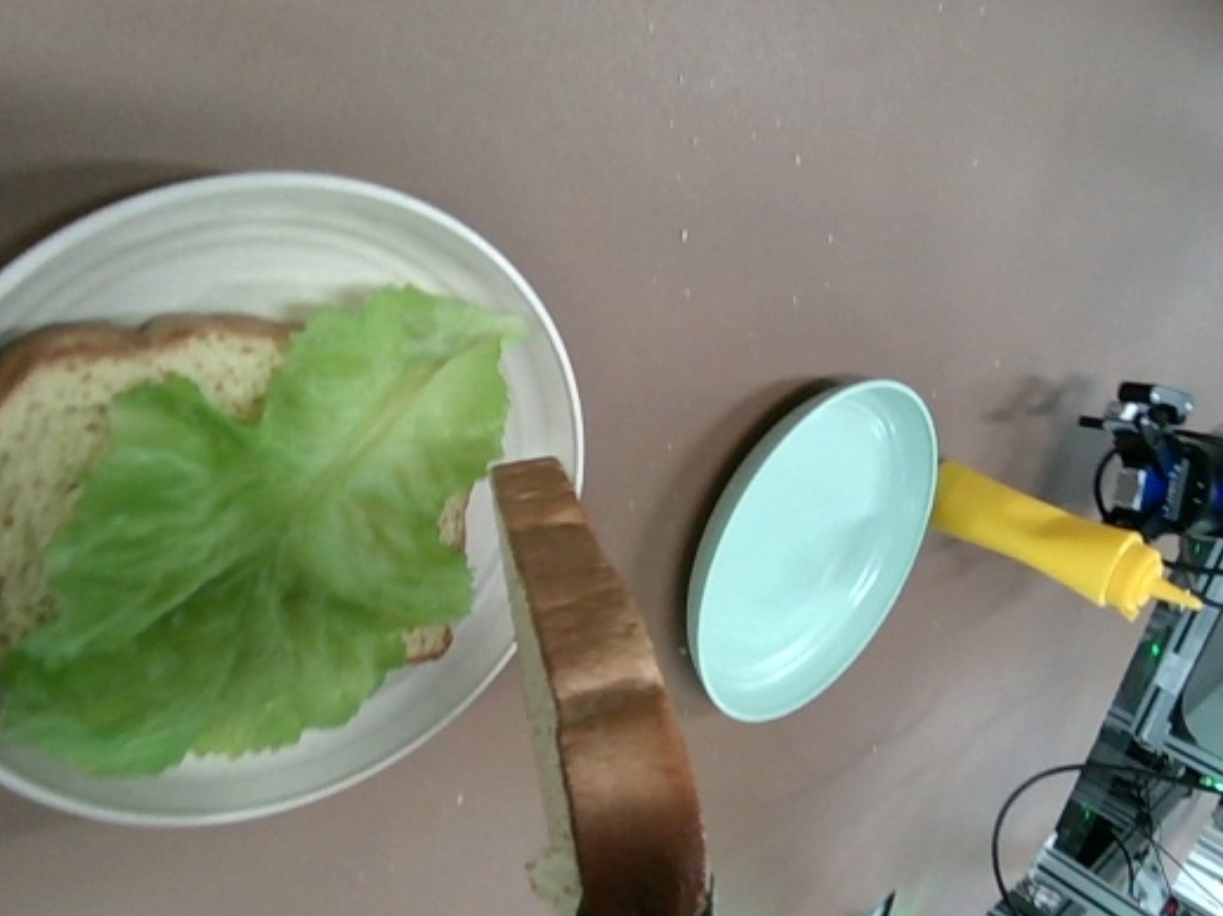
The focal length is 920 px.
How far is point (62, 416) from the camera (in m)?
0.212
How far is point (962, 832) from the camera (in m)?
1.052
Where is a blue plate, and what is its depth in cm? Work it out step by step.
Location: (815, 532)
Opposite edges: (727, 710), (890, 383)
Apparent span = sqrt((890 - 727)^2 + (710 - 383)^2) = 365 px
Actual span: about 19.2 cm
Depth = focal length * actual span / apparent span = 920 * 19.2 / 365 = 48.4 cm
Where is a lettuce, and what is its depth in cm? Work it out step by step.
Location: (242, 572)
Opposite edges: (191, 749), (366, 303)
Apparent span = sqrt((366 - 191)^2 + (749 - 303)^2) = 479 px
Actual span: about 14.0 cm
Depth = focal length * actual span / apparent span = 920 * 14.0 / 479 = 26.9 cm
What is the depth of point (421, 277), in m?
0.274
